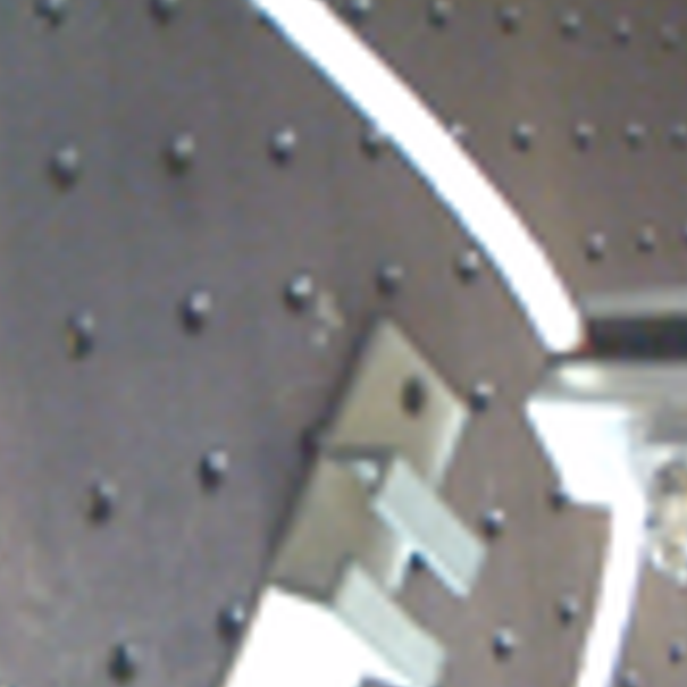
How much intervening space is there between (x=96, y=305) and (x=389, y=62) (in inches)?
3.39

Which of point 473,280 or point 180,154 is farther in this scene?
point 473,280

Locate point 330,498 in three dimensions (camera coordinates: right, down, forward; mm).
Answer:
(-3, 26, 195)

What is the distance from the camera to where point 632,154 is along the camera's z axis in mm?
264

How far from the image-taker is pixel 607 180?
0.842 ft

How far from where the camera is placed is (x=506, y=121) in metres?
0.234

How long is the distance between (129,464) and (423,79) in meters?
0.103

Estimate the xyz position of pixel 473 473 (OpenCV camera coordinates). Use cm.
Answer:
(3.3, 2.5, 22.3)

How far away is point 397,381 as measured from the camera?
207mm

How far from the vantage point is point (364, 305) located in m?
0.207

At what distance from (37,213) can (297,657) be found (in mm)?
89

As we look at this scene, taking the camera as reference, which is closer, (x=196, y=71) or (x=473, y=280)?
(x=196, y=71)

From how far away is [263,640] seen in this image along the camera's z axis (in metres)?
0.184

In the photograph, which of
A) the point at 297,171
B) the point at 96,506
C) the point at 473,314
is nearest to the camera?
the point at 96,506

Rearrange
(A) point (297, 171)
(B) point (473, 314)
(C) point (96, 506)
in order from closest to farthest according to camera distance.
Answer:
(C) point (96, 506)
(A) point (297, 171)
(B) point (473, 314)

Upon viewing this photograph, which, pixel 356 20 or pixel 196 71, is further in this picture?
pixel 356 20

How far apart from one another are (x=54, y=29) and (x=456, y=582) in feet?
0.390

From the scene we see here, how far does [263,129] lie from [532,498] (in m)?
0.103

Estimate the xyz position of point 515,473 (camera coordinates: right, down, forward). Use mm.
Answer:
(45, 26, 230)

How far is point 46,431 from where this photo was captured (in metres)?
0.165

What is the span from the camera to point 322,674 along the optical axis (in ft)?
0.629

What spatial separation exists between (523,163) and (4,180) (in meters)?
0.137

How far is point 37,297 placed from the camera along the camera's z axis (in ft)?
0.543
